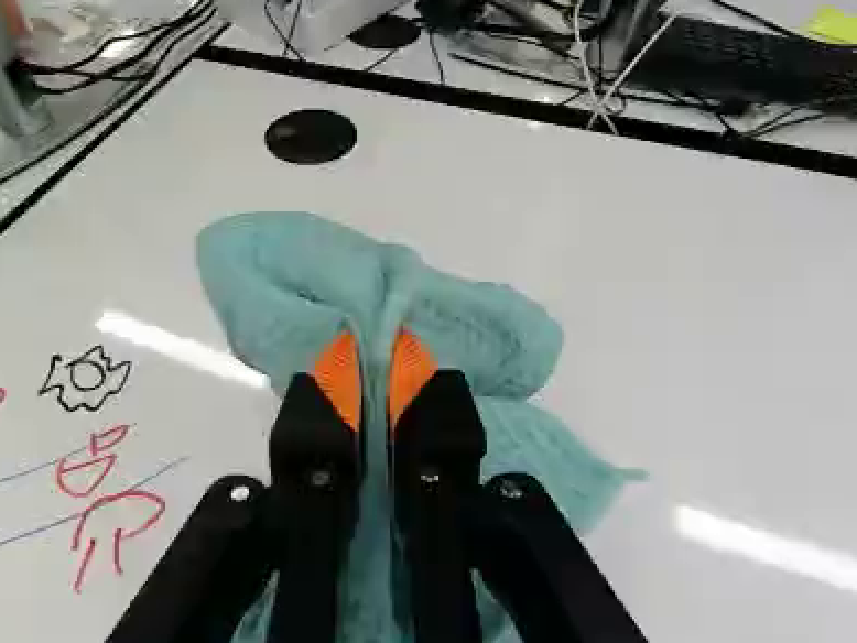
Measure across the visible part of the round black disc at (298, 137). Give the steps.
Real size ≈ 8.8 cm
Opposite edges: (265, 137), (355, 137)
Apparent size = 355 − 265 = 90 px
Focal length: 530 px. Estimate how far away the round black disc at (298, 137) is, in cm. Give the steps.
Distance = focal length × real size / apparent size = 530 × 8.8 / 90 = 51.8 cm
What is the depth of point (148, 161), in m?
0.487
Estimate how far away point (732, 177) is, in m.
0.469
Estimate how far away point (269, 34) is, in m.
0.624
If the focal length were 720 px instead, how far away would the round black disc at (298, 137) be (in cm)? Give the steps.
Distance = focal length × real size / apparent size = 720 × 8.8 / 90 = 70.4 cm
